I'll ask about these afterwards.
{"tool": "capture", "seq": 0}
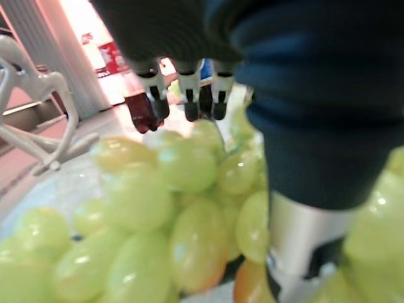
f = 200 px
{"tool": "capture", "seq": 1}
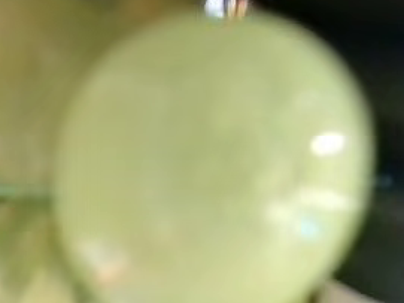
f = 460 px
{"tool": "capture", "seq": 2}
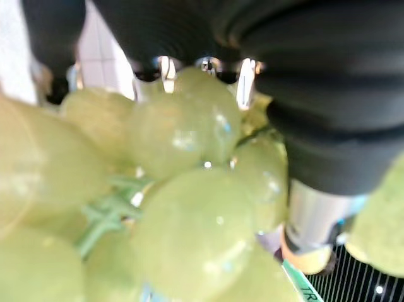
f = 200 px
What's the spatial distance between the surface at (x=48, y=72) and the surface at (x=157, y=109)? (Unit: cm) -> 6.9 cm.
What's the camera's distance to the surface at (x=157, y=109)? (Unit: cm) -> 6.2 cm.
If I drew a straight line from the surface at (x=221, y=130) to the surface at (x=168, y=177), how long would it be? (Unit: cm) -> 2.6 cm.
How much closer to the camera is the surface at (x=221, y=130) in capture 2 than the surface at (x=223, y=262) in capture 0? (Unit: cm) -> 4.2 cm.
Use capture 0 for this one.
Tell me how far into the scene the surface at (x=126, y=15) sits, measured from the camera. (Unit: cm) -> 6.8 cm.
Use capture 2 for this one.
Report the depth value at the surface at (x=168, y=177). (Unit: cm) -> 6.5 cm.
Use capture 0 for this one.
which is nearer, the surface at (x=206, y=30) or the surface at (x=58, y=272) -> The surface at (x=206, y=30).
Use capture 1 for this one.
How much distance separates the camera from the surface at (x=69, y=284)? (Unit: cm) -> 5.7 cm.
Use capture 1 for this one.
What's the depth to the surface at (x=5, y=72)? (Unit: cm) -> 6.5 cm.
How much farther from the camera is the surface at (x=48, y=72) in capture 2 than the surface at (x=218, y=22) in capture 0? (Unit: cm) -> 3.7 cm.
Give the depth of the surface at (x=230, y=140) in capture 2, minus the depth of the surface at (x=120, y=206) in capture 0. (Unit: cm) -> -3.2 cm.
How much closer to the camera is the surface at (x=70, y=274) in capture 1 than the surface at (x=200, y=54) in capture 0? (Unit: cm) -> 2.3 cm.
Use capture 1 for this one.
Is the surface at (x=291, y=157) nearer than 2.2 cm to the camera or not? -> No.
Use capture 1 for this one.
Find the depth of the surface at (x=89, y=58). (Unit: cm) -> 6.2 cm.
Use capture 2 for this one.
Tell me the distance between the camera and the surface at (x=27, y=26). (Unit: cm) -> 7.2 cm.
